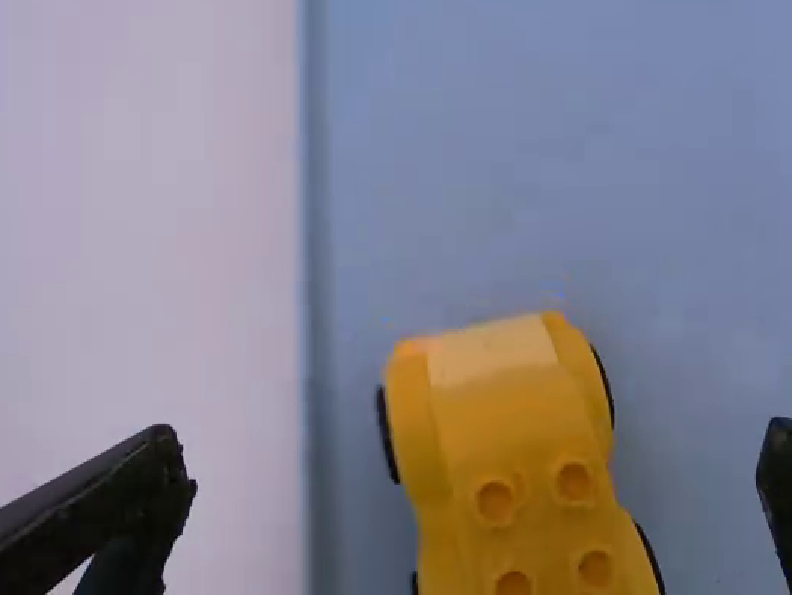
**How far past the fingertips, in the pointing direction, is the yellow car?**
25 mm

